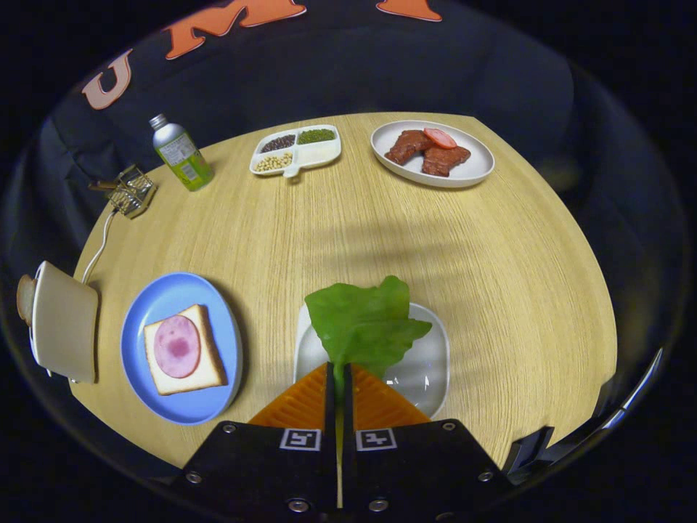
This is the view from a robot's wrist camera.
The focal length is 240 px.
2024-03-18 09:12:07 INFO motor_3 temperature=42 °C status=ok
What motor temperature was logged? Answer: 42 °C
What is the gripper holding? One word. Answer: Lettuce
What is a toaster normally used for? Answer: It is used for browning slices of bread with heat.
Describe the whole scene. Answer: A wooden table is set with several food items, including a slice of bread with a round pink slice on a blue plate and brown meat-like pieces on a white plate. There is also a divided white dish, a bottle and a cream-coloured appliance on the left. A gripper reaches in from the bottom, over a white dish, against a dark background with orange letters.
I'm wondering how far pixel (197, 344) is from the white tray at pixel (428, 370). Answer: Approx. 22.7 centimetres
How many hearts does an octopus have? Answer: Three hearts
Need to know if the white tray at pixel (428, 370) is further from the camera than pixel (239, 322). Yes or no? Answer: No
